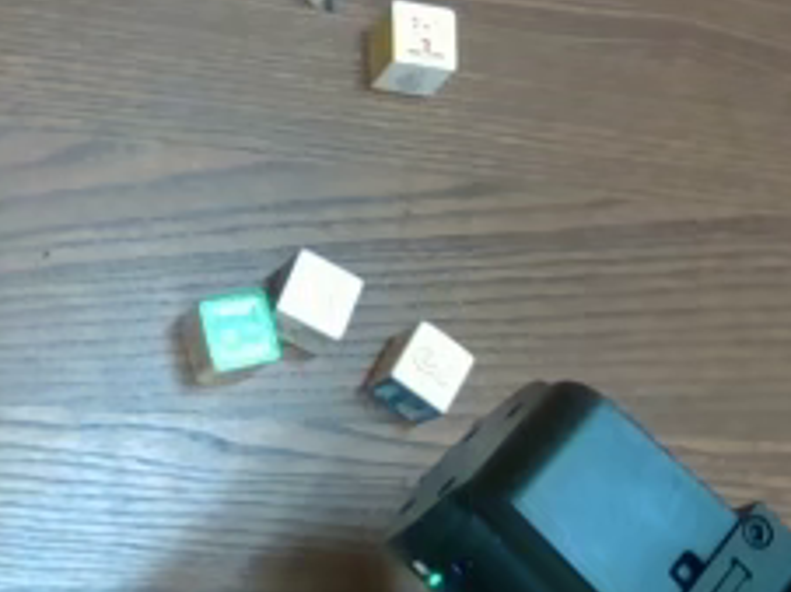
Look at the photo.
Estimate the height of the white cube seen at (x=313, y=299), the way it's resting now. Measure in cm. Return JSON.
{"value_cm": 3.1}
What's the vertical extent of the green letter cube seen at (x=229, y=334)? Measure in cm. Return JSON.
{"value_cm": 3.1}
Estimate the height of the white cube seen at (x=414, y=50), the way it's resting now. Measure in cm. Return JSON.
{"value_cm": 3.2}
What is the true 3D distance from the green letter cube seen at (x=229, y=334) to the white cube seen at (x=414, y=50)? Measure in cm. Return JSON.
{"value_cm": 16.0}
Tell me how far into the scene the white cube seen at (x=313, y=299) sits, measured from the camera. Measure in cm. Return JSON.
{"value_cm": 47.4}
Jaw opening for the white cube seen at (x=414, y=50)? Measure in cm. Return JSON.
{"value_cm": 3.9}
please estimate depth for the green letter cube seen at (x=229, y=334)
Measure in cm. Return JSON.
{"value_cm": 46.2}
